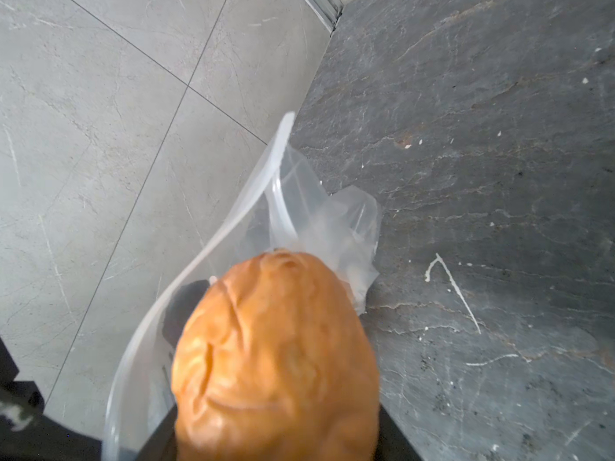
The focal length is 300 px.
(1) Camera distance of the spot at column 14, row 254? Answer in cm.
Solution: 41.3 centimetres
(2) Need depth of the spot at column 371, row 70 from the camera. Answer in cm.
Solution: 43.1 centimetres
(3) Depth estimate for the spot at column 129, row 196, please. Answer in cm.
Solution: 48.5 centimetres
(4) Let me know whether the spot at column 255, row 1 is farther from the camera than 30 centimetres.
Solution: yes
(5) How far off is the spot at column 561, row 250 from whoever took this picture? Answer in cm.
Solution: 21.1 centimetres
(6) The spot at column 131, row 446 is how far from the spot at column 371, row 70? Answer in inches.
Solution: 18.1 inches
